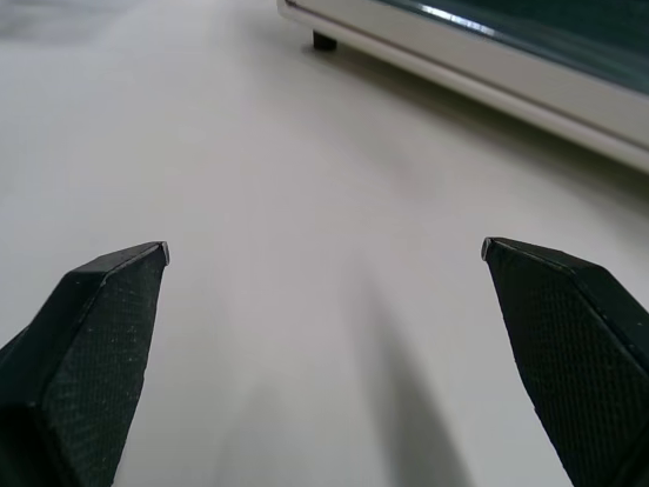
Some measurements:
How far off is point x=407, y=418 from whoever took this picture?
131 millimeters

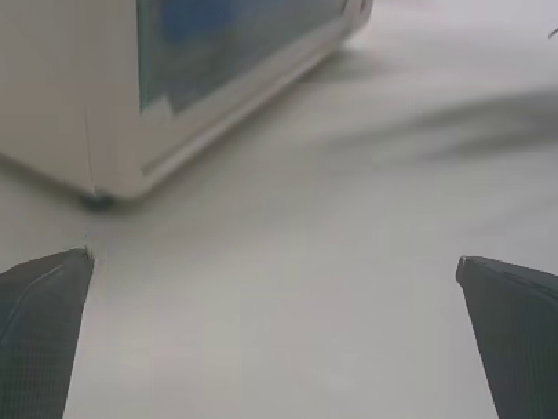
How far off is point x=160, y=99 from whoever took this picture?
233 millimeters

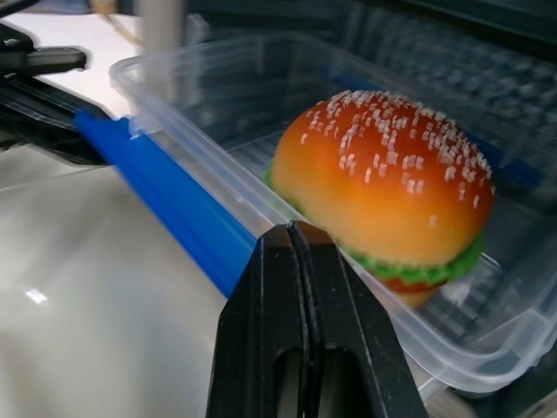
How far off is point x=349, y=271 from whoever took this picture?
71 millimeters

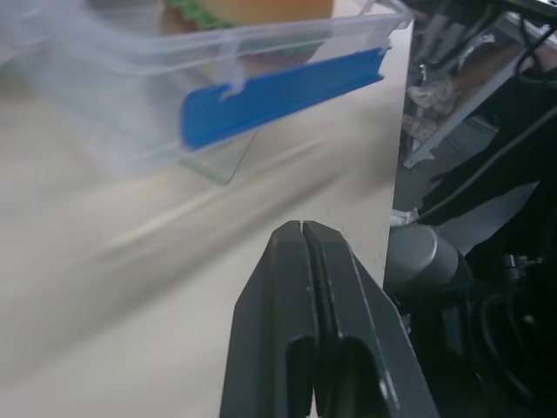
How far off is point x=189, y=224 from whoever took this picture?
220 millimeters

